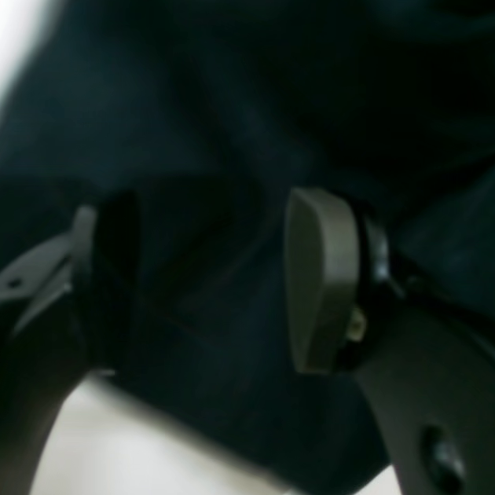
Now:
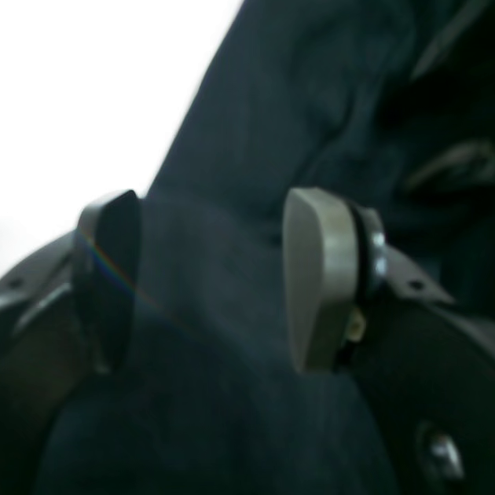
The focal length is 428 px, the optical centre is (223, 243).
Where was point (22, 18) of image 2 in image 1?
out of view
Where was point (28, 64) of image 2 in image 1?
out of view
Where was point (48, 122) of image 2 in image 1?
out of view
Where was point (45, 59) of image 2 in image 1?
out of view
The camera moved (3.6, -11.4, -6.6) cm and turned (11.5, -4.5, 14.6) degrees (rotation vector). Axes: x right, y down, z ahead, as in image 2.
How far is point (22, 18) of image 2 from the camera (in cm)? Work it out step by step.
Match in image 1: out of view, so can't triangulate
Depth by eye ≈ 20.8 cm
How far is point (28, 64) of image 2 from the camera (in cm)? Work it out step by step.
Match in image 1: out of view, so can't triangulate
Depth by eye ≈ 20.9 cm
